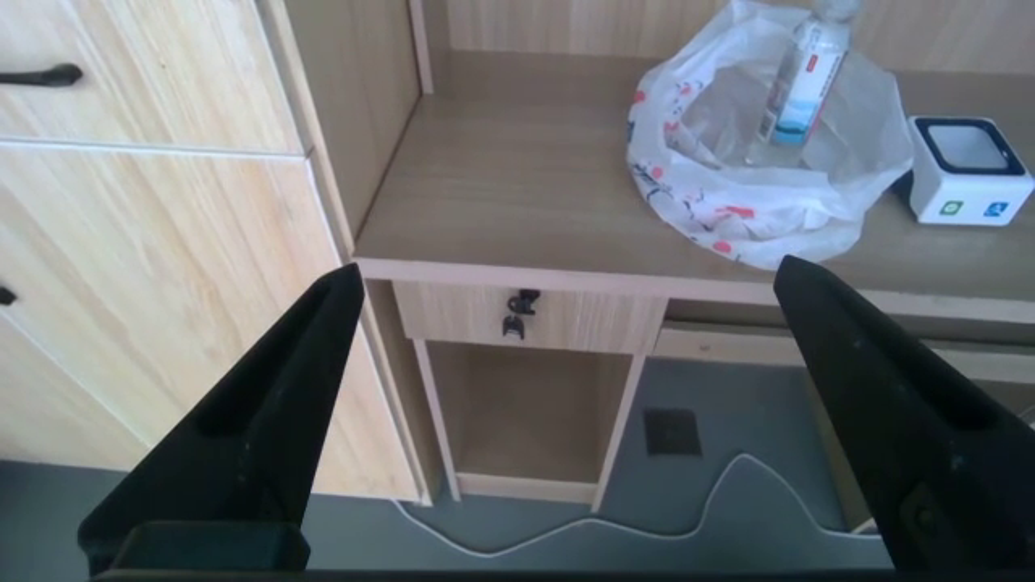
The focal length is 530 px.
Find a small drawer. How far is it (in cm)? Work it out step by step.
Location: (584, 322)
Endpoints: (400, 309), (658, 326)
Span in the image = sqrt((658 - 400)^2 + (326 - 309)^2) = 259 px
Actual span ≈ 28.5 cm
Depth = focal length * actual span / span in the image = 530 * 28.5 / 259 = 58.3 cm
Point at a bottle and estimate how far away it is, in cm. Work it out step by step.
Location: (814, 57)
Endpoints: (779, 72), (826, 92)
Span in the image = sqrt((826 - 779)^2 + (92 - 72)^2) = 51 px
Actual span ≈ 5.1 cm
Depth = focal length * actual span / span in the image = 530 * 5.1 / 51 = 53.0 cm
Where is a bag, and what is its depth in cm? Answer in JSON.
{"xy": [760, 212], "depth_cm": 49.8}
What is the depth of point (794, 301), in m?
0.120
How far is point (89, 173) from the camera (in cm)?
46.6
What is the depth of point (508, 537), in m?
0.998
